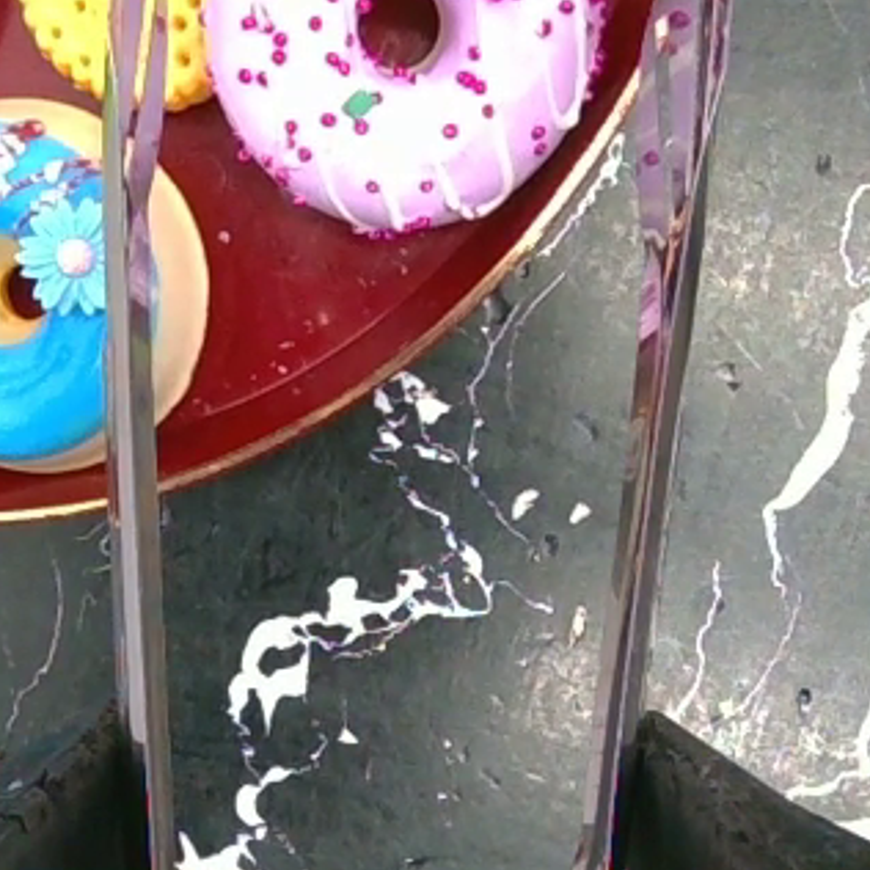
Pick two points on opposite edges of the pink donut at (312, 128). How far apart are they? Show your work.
Actual span ≈ 6.3 cm
Opposite edges: (216, 78), (593, 78)
Span in pixels = 593 - 216 = 377 px
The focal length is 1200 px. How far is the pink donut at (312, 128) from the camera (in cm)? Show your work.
Distance from the camera = focal length * actual span / span in pixels = 1200 * 6.3 / 377 = 20.1 cm
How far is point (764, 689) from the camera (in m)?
0.254
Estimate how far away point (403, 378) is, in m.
0.246
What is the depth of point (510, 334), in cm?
24.2
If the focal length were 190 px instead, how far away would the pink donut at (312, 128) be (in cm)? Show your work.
Distance from the camera = focal length * actual span / span in pixels = 190 * 6.3 / 377 = 3.2 cm
